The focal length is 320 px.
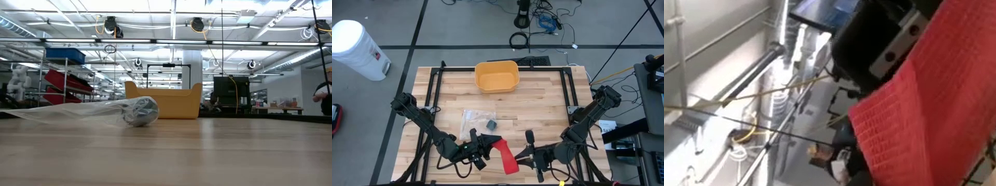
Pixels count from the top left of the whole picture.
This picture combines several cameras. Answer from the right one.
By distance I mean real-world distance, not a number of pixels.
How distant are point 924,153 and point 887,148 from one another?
0.040 ft

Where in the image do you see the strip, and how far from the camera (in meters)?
(973, 66), 0.099 meters

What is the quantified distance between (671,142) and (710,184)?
1278 mm

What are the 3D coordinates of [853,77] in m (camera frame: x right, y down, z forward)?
(0.014, -0.009, 0.188)

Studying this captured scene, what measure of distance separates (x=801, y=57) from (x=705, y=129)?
6.670 feet

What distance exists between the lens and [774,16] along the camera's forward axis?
4658 millimetres

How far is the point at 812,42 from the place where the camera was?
5.145m

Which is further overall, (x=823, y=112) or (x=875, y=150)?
(x=823, y=112)

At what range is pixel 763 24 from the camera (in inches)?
185.06

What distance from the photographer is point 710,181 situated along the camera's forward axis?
4048 mm

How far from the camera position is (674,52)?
124.70 inches

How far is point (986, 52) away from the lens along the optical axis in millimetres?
99

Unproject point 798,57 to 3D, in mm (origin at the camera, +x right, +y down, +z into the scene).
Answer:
(-479, -540, 5064)

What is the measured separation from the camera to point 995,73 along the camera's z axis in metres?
0.098

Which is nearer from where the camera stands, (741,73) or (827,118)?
(741,73)

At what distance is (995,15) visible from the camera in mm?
99

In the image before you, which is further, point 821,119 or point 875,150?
point 821,119

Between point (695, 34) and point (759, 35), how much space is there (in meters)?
1.338
